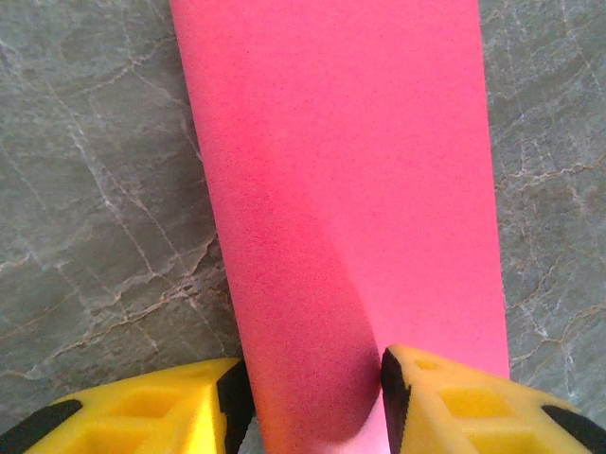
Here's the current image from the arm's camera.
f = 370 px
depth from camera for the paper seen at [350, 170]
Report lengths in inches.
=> Maybe 3.6 in.
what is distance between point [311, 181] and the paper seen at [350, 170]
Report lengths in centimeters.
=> Estimated: 1.1 cm.
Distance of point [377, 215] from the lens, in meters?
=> It's 0.095 m away.
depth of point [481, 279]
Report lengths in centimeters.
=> Approximately 11.4 cm.
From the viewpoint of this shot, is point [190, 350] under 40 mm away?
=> nope
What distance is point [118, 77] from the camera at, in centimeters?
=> It's about 7.7 cm away.
